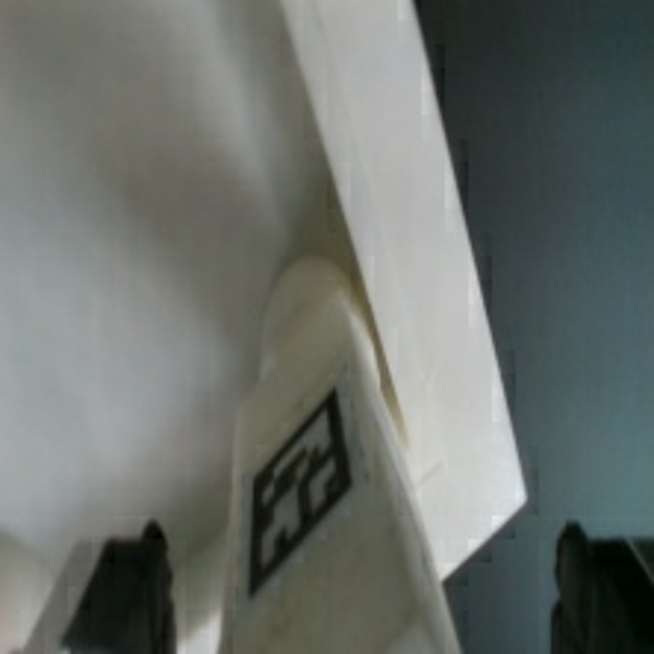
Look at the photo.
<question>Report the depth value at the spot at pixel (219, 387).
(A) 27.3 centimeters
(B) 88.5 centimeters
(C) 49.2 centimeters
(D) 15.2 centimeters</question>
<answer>(D)</answer>
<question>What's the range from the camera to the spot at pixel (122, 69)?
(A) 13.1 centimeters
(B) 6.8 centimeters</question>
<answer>(A)</answer>
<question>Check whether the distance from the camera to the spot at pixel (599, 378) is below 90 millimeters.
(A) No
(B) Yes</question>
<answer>(A)</answer>
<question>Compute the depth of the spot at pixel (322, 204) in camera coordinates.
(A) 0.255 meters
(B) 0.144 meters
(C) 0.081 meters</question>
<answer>(B)</answer>
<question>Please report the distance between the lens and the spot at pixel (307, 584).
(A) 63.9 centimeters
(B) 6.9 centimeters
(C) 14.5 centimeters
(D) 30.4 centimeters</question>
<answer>(B)</answer>
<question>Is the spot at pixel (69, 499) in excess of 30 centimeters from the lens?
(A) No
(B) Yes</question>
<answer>(A)</answer>
